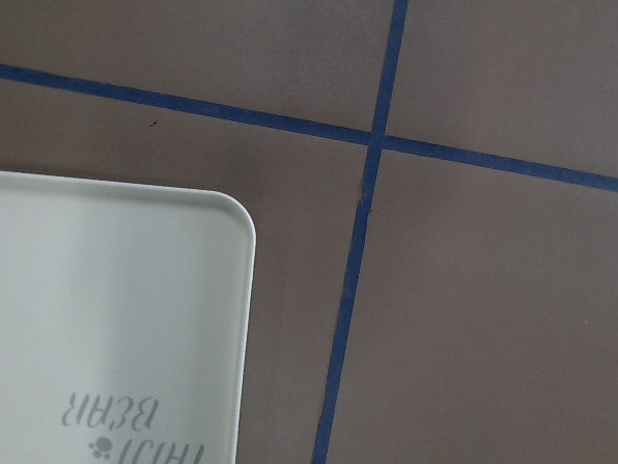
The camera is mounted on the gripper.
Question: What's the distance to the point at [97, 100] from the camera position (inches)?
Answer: approx. 14 in

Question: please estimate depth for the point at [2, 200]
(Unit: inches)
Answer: approx. 13 in

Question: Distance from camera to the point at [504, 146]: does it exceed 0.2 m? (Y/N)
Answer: Y

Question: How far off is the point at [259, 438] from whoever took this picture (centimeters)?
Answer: approx. 34 cm

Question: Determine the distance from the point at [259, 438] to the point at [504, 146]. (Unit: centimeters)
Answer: approx. 28 cm

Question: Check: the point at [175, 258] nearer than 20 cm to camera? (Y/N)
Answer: N

